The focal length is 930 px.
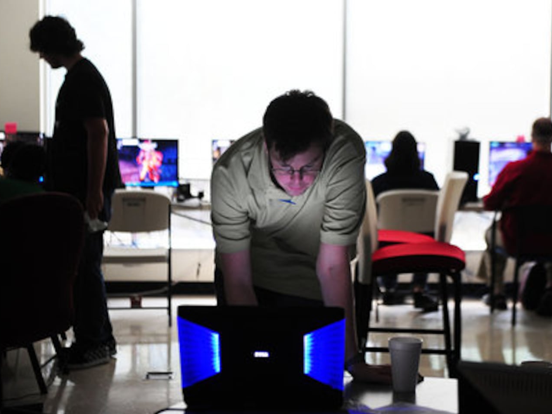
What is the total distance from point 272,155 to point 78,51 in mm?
2506

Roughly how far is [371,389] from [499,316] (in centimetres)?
464

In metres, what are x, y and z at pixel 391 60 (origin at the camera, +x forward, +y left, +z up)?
(7.64, -0.95, 1.21)

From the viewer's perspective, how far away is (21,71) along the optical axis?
720 centimetres

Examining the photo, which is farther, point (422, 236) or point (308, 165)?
point (422, 236)

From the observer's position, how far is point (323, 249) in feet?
8.20

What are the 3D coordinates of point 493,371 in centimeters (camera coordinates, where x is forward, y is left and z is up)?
(111, -26, -20)

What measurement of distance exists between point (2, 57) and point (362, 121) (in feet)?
9.51

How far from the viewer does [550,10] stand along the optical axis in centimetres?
764

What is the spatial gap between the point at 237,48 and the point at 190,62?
397mm

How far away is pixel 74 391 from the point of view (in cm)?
424

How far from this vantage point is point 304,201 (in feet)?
8.24

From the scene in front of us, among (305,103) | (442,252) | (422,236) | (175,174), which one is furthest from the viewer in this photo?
(175,174)

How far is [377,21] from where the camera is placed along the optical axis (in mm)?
7617

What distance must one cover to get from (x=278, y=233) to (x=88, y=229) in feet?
6.62

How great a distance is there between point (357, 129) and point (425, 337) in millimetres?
2485

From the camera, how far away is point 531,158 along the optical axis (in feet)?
20.6

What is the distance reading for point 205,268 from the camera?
291 inches

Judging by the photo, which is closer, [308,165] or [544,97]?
[308,165]

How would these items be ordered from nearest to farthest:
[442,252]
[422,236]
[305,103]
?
[305,103]
[442,252]
[422,236]

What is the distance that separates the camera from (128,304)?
267 inches

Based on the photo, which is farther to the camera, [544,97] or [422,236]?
[544,97]

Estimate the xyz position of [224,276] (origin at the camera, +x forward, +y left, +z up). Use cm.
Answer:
(245, 13, -18)
